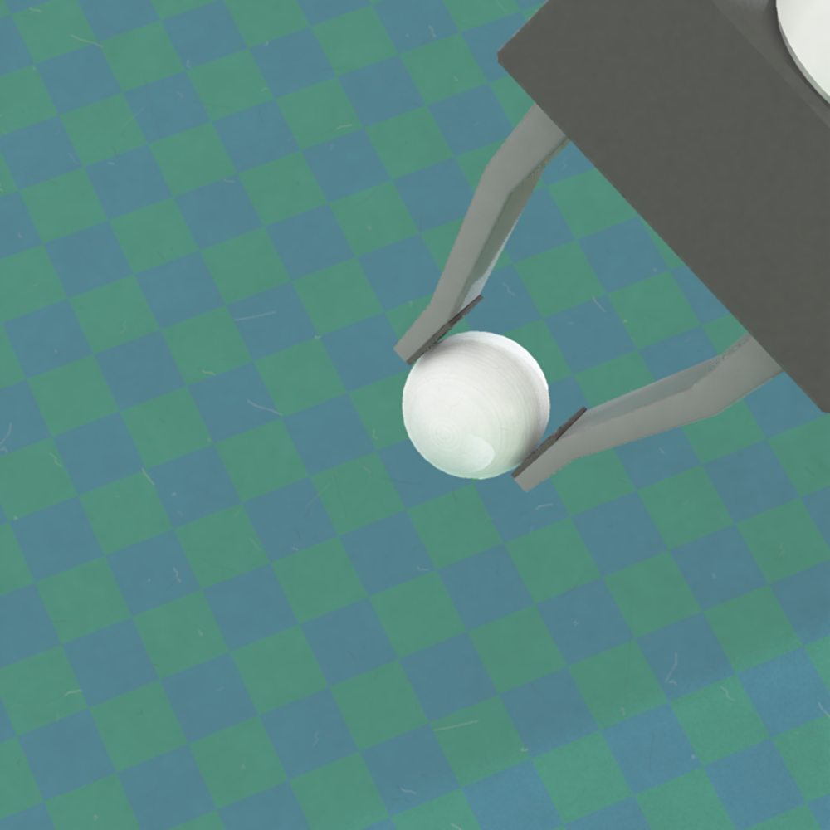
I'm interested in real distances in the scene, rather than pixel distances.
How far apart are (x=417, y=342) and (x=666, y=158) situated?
0.113 meters

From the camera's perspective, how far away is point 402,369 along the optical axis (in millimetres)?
2050

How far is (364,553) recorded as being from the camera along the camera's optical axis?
1.982 metres

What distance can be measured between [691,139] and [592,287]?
1300mm

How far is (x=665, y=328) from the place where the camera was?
206.8 cm

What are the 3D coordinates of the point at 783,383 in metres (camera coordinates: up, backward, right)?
(0.021, -2.048, 0.248)

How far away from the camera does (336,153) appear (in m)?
2.136

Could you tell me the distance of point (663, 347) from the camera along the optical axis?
81.14 inches

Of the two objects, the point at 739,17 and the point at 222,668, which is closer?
the point at 739,17

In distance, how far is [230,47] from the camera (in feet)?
7.153

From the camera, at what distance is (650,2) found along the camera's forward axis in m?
0.775

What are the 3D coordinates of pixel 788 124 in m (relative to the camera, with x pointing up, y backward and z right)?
(0.074, -0.771, 0.095)

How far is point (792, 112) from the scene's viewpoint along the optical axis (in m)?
0.769

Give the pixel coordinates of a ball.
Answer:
(476, 405)

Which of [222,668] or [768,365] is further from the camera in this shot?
[222,668]

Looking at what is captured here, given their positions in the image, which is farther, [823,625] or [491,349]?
[823,625]

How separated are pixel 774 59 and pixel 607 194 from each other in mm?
1357

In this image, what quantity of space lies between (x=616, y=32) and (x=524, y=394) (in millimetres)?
128
